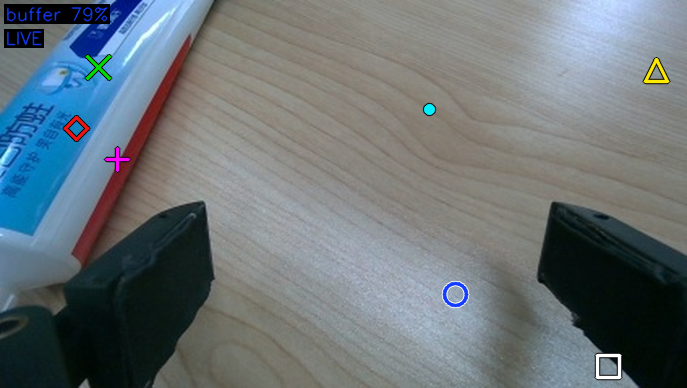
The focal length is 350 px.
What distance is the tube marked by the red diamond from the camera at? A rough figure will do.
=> 4 inches
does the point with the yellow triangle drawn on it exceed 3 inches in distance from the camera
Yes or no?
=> yes
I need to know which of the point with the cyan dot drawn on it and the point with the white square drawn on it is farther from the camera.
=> the point with the cyan dot drawn on it
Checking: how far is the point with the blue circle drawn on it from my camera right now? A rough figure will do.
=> 4 inches
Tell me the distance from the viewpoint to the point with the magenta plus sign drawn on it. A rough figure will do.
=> 5 inches
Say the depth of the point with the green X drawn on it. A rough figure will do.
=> 5 inches
